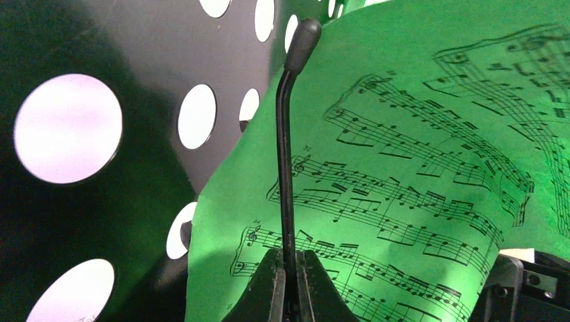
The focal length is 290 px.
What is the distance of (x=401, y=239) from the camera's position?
0.451ft

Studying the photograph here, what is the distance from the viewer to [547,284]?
172 millimetres

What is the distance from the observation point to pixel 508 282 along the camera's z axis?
6.55 inches

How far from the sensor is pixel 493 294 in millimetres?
169

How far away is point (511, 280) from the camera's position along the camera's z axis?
0.17 m

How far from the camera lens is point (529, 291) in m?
0.18
